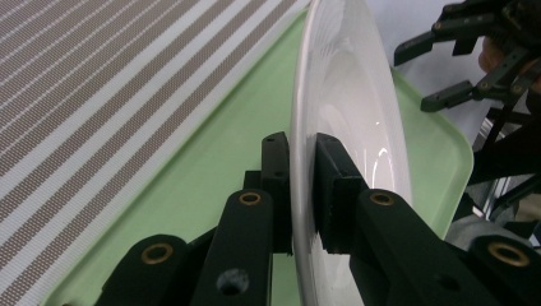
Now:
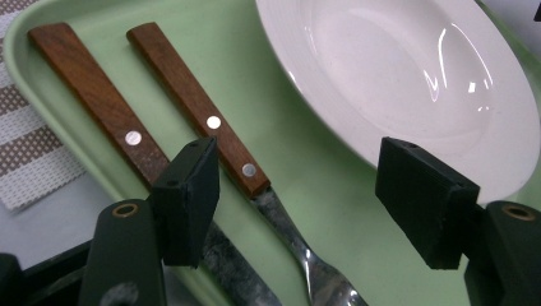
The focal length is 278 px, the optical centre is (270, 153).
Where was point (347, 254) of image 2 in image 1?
out of view
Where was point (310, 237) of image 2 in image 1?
out of view
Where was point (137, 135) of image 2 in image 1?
out of view
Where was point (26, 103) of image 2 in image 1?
out of view
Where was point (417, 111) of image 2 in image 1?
hidden
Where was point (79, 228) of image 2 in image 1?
out of view
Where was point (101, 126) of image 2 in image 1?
out of view
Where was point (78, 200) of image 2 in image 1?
out of view
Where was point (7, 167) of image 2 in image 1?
out of view
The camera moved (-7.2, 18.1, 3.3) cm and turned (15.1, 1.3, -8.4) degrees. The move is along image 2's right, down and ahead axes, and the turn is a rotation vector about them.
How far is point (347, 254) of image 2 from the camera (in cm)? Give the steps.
Match in image 1: out of view, so can't triangulate
Estimated depth ~ 13.8 cm
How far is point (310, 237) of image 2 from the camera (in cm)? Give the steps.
Match in image 1: out of view, so can't triangulate
Estimated depth ~ 13.4 cm
